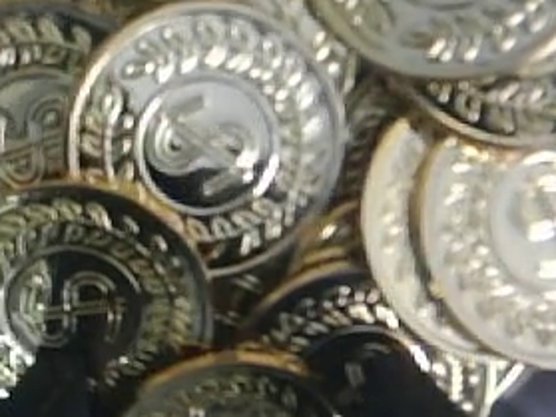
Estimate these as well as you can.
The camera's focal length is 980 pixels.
Relative to the camera, point [168, 6] sits at a depth of 0.111 m.
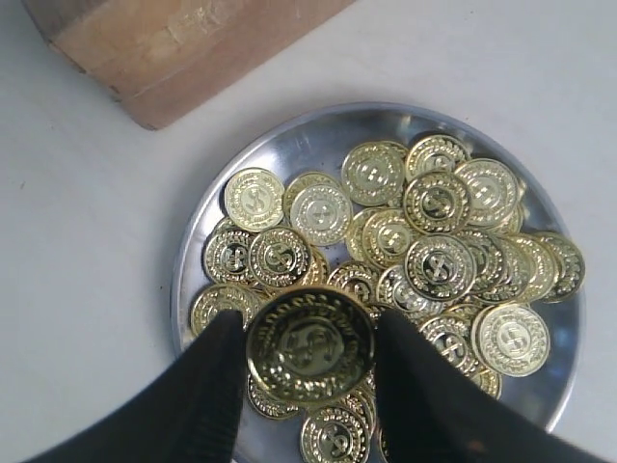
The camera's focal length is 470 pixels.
Relative to the camera, point [202, 204] sits at a depth of 0.257 m.
